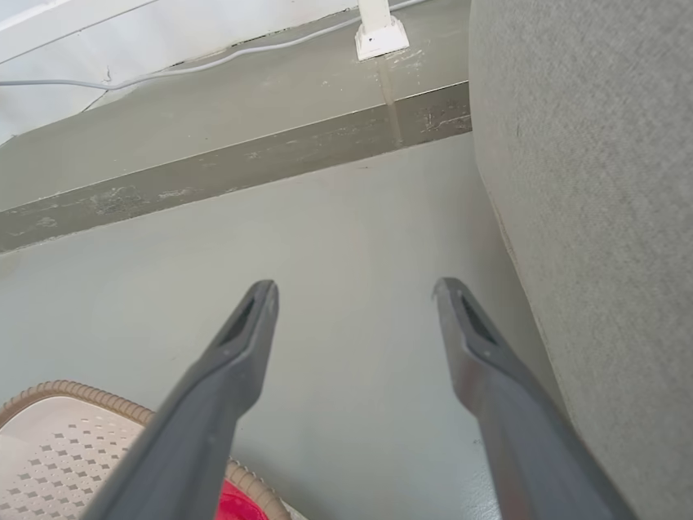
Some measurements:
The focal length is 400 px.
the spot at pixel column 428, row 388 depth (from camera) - 0.35 m
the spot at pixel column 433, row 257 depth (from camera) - 0.42 m
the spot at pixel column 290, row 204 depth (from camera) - 0.53 m
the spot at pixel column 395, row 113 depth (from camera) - 0.49 m
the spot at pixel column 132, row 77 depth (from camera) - 0.78 m
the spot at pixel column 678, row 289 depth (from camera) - 0.10 m
